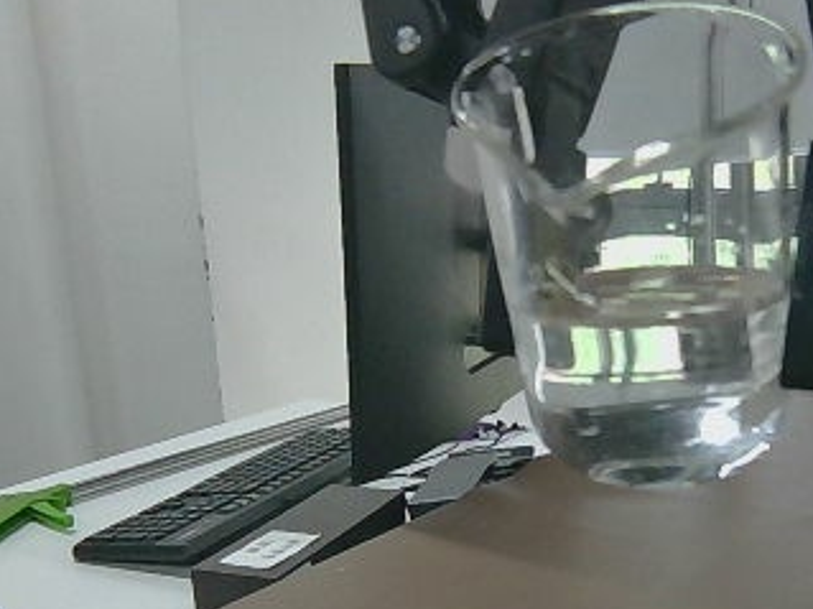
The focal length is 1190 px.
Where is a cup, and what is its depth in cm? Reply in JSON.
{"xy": [625, 126], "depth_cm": 19.0}
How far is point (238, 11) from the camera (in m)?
2.329
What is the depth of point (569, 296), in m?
0.188
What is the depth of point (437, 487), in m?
1.172
